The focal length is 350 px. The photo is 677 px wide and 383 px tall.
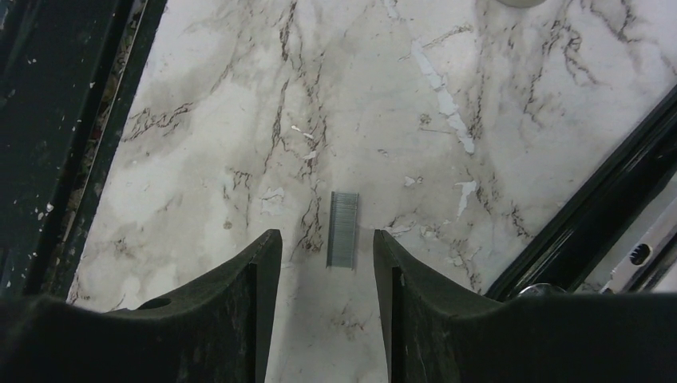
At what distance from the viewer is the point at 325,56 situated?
0.564 feet

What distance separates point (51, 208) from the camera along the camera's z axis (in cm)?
18.3

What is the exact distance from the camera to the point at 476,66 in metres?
0.166

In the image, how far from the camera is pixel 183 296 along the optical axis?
0.256ft

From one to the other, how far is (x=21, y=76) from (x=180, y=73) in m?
0.089

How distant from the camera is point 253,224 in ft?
0.564

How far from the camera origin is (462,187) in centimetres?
16.4

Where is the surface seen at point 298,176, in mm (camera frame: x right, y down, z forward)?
(-21, -8, 171)

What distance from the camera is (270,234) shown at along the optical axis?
135 mm

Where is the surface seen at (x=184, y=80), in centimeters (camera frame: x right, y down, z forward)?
(-8.0, -5.8, 17.7)

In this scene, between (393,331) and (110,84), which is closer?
(393,331)

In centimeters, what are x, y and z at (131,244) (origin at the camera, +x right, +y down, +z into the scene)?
(-10.8, 2.6, 17.7)

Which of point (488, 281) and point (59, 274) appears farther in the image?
point (59, 274)

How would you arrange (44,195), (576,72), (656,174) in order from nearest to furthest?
(656,174), (576,72), (44,195)

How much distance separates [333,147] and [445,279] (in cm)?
9.7

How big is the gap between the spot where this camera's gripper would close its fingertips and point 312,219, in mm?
23

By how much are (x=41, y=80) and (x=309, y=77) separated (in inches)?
5.73

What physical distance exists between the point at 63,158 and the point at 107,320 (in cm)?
18.8

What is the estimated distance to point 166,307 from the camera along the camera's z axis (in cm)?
6.8

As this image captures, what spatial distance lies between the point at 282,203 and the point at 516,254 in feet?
0.375

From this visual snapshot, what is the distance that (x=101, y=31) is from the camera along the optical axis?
7.20 inches

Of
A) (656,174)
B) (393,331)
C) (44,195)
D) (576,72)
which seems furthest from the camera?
(44,195)

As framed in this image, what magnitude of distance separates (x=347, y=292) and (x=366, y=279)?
0.011 m

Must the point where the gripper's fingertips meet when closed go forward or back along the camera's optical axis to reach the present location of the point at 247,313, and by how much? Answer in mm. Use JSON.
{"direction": "back", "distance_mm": 55}

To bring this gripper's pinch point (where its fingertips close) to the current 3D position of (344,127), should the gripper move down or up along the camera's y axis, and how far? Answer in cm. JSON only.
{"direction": "up", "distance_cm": 5.1}

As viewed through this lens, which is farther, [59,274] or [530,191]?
[59,274]

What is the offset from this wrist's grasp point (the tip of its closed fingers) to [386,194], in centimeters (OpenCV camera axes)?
(2.8, -1.9, 1.8)
